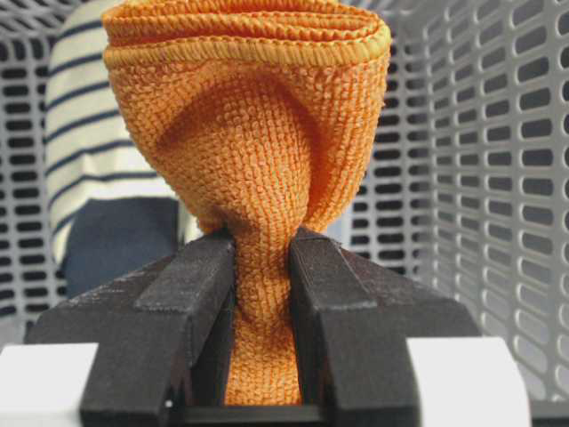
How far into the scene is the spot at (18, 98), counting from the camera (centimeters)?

That's 47.6 centimetres.

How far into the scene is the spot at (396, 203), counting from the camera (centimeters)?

That's 47.7 centimetres.

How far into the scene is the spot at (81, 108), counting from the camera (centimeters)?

That's 35.8 centimetres.

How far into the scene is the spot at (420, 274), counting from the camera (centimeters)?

That's 46.9 centimetres.

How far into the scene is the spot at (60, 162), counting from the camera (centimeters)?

That's 36.3 centimetres.

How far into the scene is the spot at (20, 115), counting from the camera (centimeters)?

That's 47.1 centimetres.

